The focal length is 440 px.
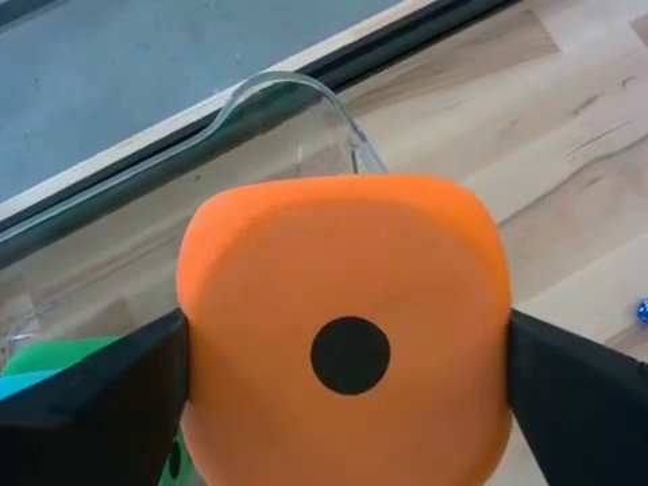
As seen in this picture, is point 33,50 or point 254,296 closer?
point 254,296

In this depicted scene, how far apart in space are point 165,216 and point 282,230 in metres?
0.217

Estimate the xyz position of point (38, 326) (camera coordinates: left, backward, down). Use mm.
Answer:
(184, -272, 54)

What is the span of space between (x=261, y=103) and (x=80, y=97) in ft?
3.801

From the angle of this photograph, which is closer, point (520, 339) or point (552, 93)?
point (520, 339)

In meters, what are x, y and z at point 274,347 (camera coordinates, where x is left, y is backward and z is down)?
(0.011, -0.094, 0.023)

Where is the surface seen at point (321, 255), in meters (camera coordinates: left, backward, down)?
(0.001, -0.095, 0.003)

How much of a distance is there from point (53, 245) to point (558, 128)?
0.350 metres

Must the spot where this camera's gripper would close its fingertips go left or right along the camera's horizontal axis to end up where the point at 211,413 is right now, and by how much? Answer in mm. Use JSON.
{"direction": "left", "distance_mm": 30}

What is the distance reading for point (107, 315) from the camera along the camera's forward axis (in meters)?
0.274

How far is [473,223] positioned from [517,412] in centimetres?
4.2

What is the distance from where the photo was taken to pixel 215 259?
9.4 cm

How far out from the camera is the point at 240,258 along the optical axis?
0.309 ft

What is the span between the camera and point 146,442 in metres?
0.077

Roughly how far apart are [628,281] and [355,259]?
26.7 centimetres

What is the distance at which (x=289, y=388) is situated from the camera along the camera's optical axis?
0.307 ft

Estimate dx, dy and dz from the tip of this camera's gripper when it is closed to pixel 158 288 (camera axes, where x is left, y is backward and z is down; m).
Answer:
(0.113, -0.169, 0.009)

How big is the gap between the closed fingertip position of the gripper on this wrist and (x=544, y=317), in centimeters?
21.7

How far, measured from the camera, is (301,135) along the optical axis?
0.301 m

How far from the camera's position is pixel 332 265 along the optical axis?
0.310ft

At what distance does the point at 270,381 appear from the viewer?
94mm

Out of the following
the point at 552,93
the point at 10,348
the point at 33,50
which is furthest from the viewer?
the point at 33,50

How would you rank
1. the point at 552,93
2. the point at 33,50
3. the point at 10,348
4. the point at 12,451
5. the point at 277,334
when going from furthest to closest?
the point at 33,50, the point at 552,93, the point at 10,348, the point at 277,334, the point at 12,451

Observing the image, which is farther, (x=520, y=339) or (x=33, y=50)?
(x=33, y=50)

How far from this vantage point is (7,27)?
4.086ft

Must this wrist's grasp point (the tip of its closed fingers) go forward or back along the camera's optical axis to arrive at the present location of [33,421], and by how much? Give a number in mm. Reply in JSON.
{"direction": "back", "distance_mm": 57}

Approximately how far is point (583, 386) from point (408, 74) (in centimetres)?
27.5
